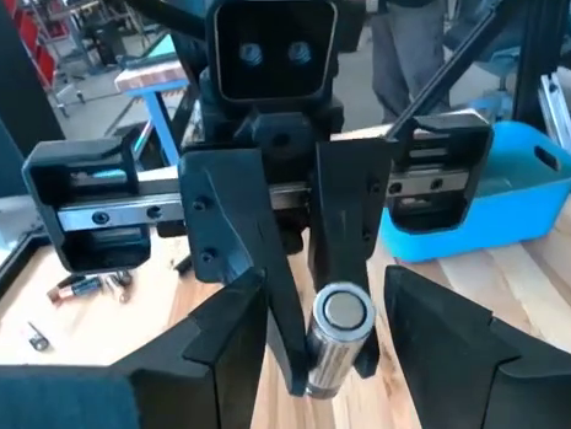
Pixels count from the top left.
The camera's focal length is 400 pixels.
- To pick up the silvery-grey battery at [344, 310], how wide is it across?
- 1.3 cm
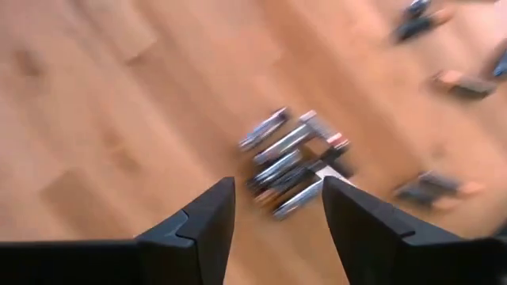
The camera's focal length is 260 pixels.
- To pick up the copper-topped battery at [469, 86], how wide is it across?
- 2.1 cm
